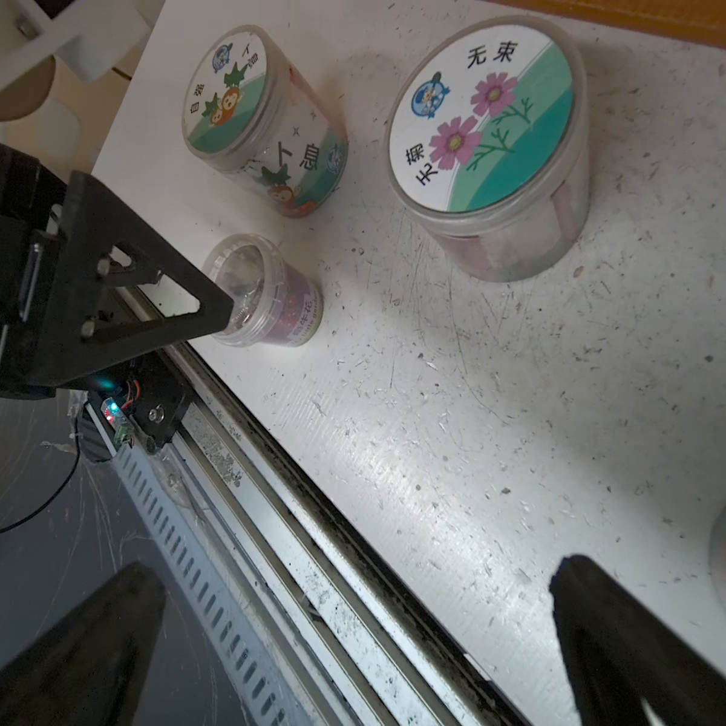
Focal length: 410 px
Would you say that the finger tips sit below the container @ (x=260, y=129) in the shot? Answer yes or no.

yes

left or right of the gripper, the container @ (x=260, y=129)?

left

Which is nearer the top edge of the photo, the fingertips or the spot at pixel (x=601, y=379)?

the spot at pixel (x=601, y=379)

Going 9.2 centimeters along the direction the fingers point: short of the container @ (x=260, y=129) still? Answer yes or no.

yes

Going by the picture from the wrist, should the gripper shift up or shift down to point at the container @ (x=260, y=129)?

up

